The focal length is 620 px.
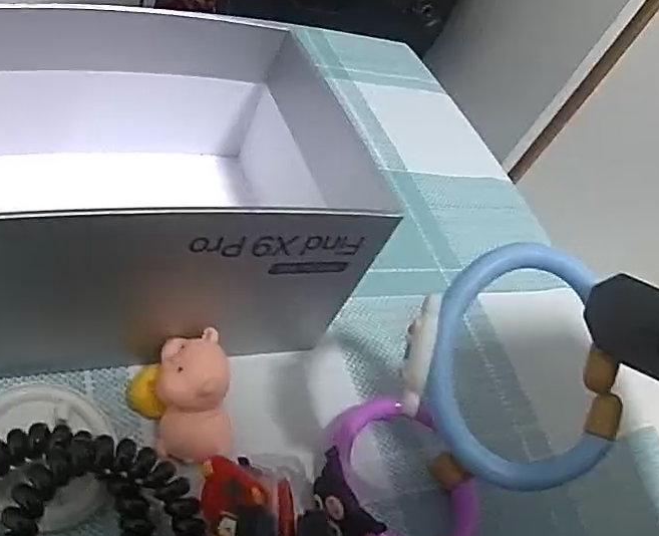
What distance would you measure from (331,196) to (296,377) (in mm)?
58

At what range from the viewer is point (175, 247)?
13.9 cm

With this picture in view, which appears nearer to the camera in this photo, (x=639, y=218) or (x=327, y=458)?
(x=327, y=458)

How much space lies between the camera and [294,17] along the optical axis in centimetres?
52.9

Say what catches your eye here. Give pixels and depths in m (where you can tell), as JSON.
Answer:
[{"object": "open silver box", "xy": [15, 287], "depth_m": 0.127}, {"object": "purple bracelet", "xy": [406, 487]}, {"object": "pink pig charm", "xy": [193, 390], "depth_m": 0.153}, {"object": "blue ring bracelet", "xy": [518, 375]}, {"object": "white round disc", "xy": [7, 414], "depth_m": 0.144}]

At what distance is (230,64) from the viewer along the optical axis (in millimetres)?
216

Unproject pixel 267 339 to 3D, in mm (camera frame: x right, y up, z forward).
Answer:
(-19, -22, 186)

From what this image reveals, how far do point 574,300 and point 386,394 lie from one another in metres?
0.132

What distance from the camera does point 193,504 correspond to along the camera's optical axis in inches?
5.52

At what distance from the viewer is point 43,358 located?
0.499ft

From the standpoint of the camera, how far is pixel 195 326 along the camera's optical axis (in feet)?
0.548

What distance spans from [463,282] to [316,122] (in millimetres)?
83

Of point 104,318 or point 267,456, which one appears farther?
point 267,456

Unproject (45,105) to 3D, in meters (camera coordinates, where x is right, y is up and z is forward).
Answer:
(-0.097, 0.060, 0.196)

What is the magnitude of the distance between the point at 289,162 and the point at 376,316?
2.49 inches

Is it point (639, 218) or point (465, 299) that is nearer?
point (465, 299)

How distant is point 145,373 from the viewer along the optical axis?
0.527 ft

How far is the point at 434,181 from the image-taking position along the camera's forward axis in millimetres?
299
